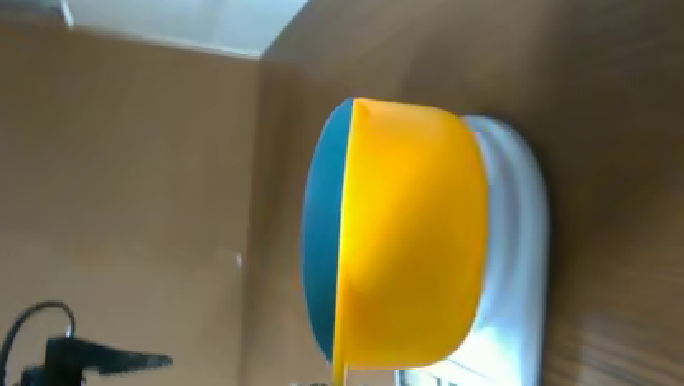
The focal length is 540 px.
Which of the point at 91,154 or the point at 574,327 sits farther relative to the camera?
the point at 91,154

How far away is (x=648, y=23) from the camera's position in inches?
10.25

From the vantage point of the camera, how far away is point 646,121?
0.26 m

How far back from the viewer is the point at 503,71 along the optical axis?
1.195 ft

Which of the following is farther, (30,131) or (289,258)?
(30,131)

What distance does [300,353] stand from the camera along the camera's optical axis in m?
0.73

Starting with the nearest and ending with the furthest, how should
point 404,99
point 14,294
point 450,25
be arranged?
point 450,25, point 404,99, point 14,294

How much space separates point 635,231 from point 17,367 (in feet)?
3.48

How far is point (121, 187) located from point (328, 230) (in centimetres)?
77.1

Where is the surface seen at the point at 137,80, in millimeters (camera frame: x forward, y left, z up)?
(1065, 401, 221)

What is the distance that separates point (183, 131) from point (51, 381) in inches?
29.98

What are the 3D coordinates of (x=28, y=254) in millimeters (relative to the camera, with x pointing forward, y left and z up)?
(999, 586, -116)

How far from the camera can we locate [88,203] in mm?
1035

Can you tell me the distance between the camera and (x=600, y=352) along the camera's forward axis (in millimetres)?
266

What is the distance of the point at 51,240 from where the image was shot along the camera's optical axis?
1.01m

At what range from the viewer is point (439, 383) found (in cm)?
36.8

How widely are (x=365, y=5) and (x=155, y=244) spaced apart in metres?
0.69

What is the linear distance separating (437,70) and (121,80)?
0.80 metres

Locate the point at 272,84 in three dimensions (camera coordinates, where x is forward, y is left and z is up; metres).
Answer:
(1.028, 0.131, 0.204)

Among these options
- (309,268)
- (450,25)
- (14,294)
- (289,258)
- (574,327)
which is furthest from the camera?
(14,294)

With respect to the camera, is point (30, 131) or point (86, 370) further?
point (30, 131)

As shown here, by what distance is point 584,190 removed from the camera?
11.34 inches

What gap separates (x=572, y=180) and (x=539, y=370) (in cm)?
10.9
